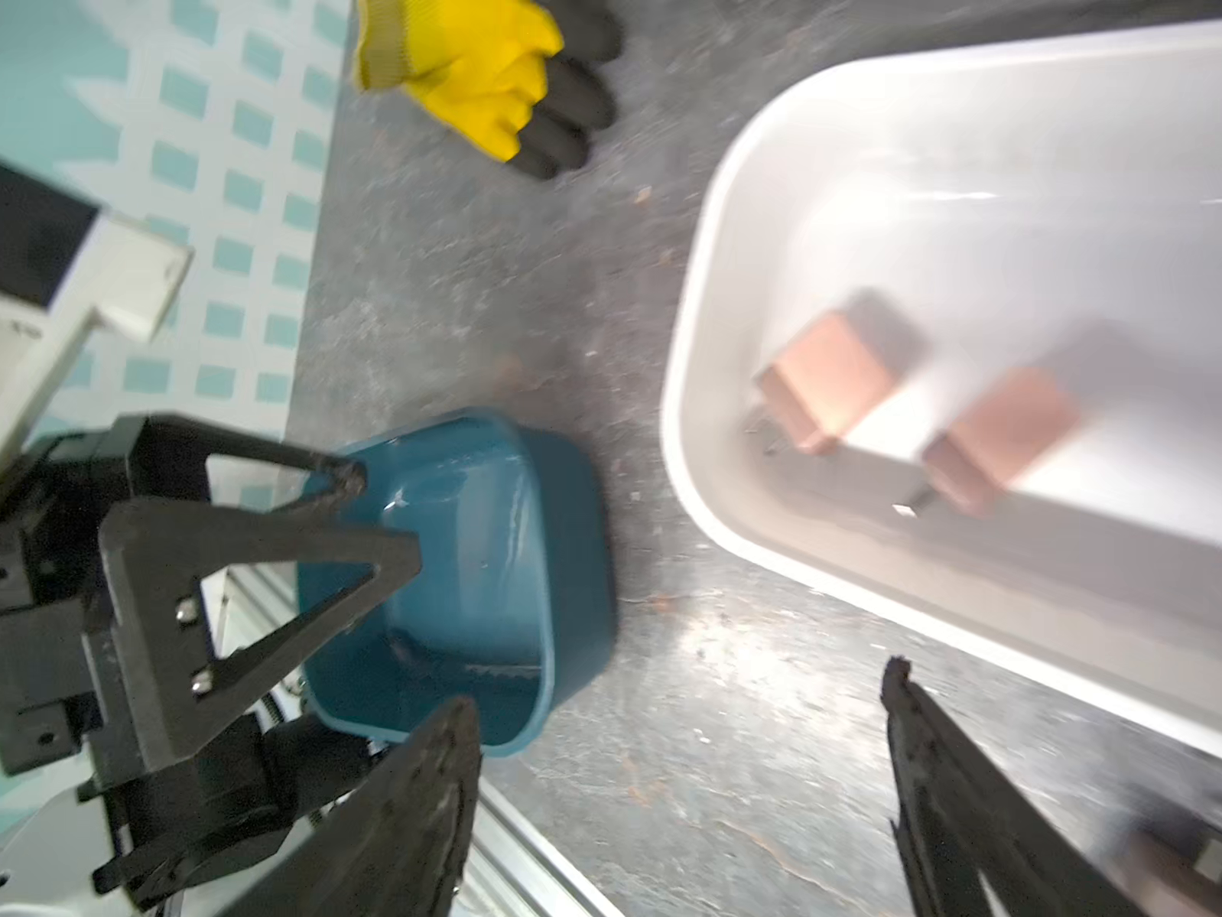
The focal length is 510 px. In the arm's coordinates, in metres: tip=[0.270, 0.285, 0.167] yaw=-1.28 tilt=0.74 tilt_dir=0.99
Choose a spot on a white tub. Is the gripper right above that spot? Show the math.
White tub: pixel (1135, 212)
Where the gripper would land: (860, 595)
Offset right in the picture ≈ 0.100 m
Offset up in the picture ≈ 0.138 m
Picture right, in the arm's axes = (cos(yaw), sin(yaw)) = (cos(-1.28), sin(-1.28)) = (0.287, -0.958)
Picture up, in the arm's axes = (-sin(yaw), cos(yaw)) = (0.958, 0.287)
Move = offset right × picture right + offset up × picture up = 0.100 × (0.287, -0.958) + 0.138 × (0.958, 0.287) = (0.161, -0.056) m
Goal = tip + move = (0.270, 0.285) + (0.161, -0.056) = (0.431, 0.229) m
Distance to move = √(0.161² + (-0.056)²) = 0.170 m
Lined up (within 0.02 m)? 0.170 ≥ 0.02, so no
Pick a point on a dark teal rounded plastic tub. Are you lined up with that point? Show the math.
Dark teal rounded plastic tub: pixel (498, 629)
Where the gripper would land: (860, 595)
Offset right in the picture ≈ -0.240 m
Offset up in the picture ≈ -0.044 m
Picture right, in the arm's axes = (cos(yaw), sin(yaw)) = (cos(-1.28), sin(-1.28)) = (0.287, -0.958)
Picture up, in the arm's axes = (-sin(yaw), cos(yaw)) = (0.958, 0.287)
Move = offset right × picture right + offset up × picture up = -0.240 × (0.287, -0.958) + (-0.044) × (0.958, 0.287) = (-0.111, 0.217) m
Goal = tip + move = (0.270, 0.285) + (-0.111, 0.217) = (0.159, 0.502) m
Distance to move = √((-0.111)² + 0.217²) = 0.244 m
Lined up (within 0.02 m)? 0.244 ≥ 0.02, so no
